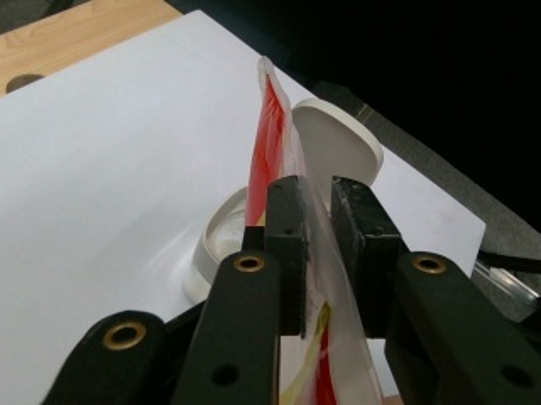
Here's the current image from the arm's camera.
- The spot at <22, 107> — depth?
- 36.1 cm.
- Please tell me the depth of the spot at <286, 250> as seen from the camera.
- 8.2 cm.
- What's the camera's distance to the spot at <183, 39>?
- 48.0 cm.
